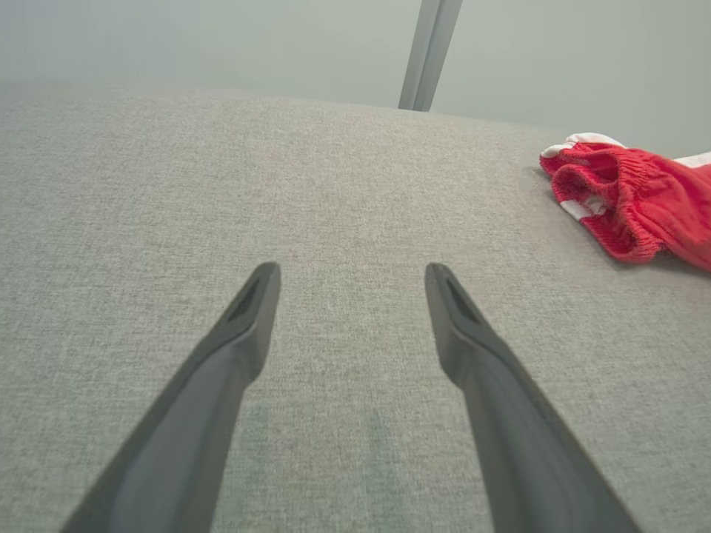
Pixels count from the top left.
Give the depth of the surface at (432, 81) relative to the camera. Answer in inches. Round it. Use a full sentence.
From where the picture was taken, the surface at (432, 81) is about 28in away.
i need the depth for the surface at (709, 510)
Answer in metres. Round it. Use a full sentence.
Looking through the camera, the surface at (709, 510) is about 0.15m away.
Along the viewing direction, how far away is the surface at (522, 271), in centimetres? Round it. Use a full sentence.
The surface at (522, 271) sits 22cm from the camera.
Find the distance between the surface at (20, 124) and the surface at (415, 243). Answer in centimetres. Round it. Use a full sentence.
A straight line from the surface at (20, 124) to the surface at (415, 243) would be 32cm long.
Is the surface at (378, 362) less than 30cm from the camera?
Yes.
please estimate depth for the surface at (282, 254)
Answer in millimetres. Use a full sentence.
The estimated depth of the surface at (282, 254) from the camera is 201mm.
